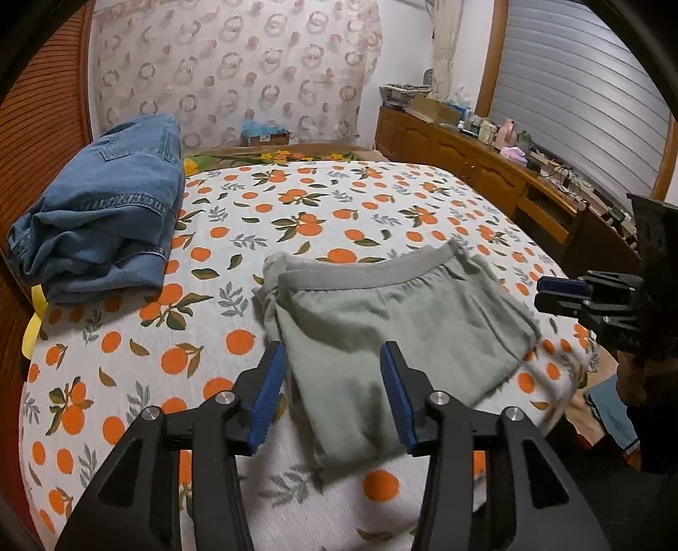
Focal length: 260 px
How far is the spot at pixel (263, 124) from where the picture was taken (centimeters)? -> That's 162.9 centimeters.
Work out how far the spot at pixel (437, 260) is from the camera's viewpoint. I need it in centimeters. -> It's about 22.4 centimeters away.
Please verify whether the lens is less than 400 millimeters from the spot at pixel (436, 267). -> Yes
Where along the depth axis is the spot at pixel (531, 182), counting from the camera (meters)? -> Estimated at 0.937 meters.
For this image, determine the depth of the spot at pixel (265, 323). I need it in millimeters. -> Maybe 162 millimeters.
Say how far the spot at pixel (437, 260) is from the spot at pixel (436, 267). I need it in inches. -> Roughly 0.4 inches in a straight line.
